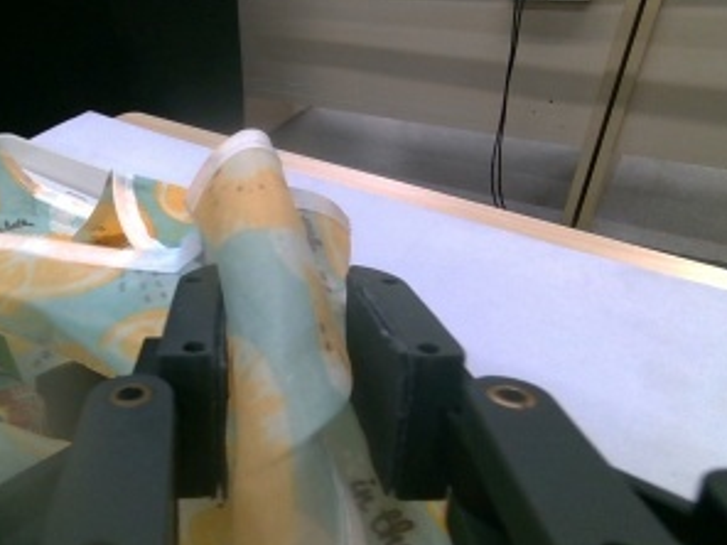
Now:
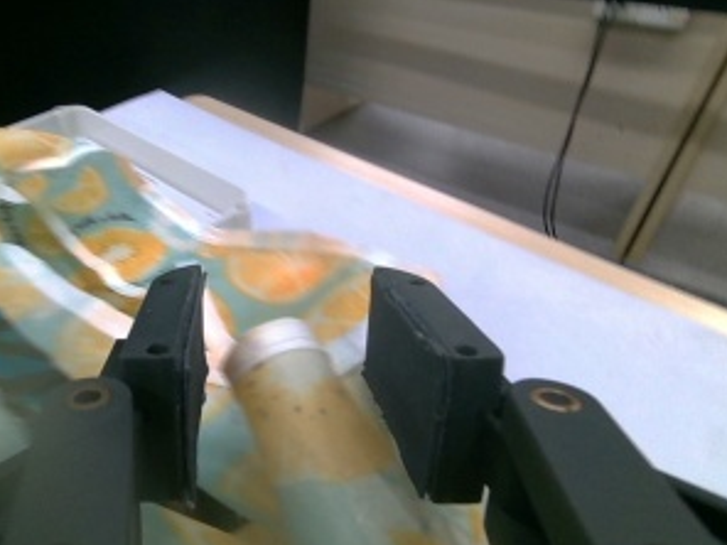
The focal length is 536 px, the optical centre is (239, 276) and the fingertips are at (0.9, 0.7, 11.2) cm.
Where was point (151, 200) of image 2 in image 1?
[47, 199]
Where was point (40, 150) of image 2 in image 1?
out of view
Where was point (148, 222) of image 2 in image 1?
[49, 223]
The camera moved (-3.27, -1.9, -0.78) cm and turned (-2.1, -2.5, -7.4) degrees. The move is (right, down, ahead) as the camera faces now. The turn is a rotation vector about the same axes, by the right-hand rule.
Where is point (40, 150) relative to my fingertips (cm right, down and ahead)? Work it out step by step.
Same point in image 1: out of view, so can't triangulate
Depth by eye ≈ 24.2 cm
Right of the camera = (x - centre x) · depth / focal length = (40 - 239) · 24.2 / 536 = -9.0 cm
Down from the camera = (y - centre y) · depth / focal length = (150 - 276) · 24.2 / 536 = -5.7 cm
Offset = (right, down, depth) - fingertips = (-9.0, -5.7, 24.2) - (0.9, 0.7, 11.2) = (-9.9, -6.4, 13.0) cm
Between the fingers? no
